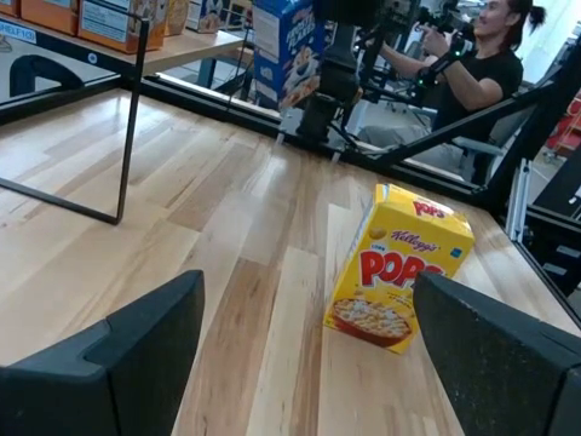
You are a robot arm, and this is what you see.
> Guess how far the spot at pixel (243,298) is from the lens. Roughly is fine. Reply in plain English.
Measured from the camera, the spot at pixel (243,298) is 333 millimeters away.
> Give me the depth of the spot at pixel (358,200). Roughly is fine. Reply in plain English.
From where the picture was taken, the spot at pixel (358,200) is about 605 millimeters away.
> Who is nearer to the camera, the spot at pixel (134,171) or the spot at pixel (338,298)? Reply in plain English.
In the depth comparison of the spot at pixel (134,171) and the spot at pixel (338,298), the closer one is the spot at pixel (338,298).
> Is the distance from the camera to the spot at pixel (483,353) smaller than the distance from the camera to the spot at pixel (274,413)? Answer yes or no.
Yes
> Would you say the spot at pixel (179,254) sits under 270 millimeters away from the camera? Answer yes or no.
No
